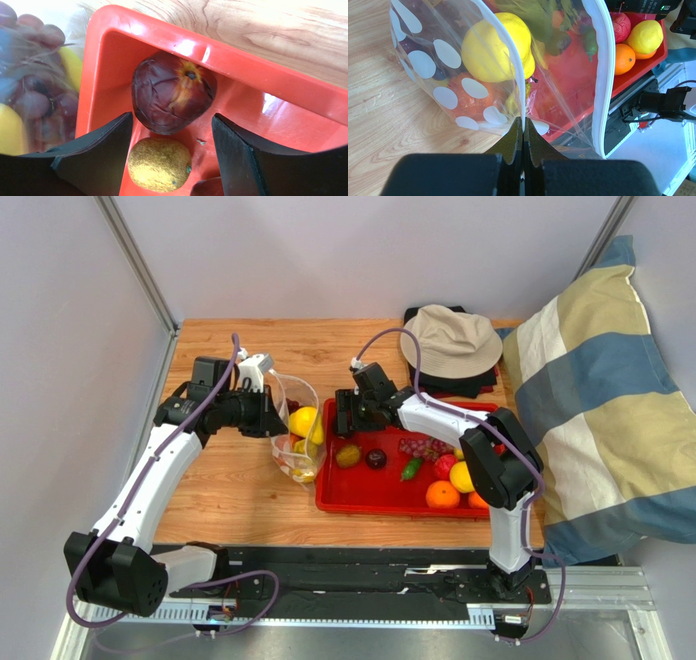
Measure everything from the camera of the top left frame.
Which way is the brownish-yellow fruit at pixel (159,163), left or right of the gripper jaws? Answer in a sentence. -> Measured against the claw, the brownish-yellow fruit at pixel (159,163) lies left.
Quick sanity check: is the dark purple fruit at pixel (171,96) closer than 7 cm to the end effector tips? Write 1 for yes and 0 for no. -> 1
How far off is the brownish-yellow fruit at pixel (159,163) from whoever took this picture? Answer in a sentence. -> The brownish-yellow fruit at pixel (159,163) appears at a camera distance of 15.8 cm.
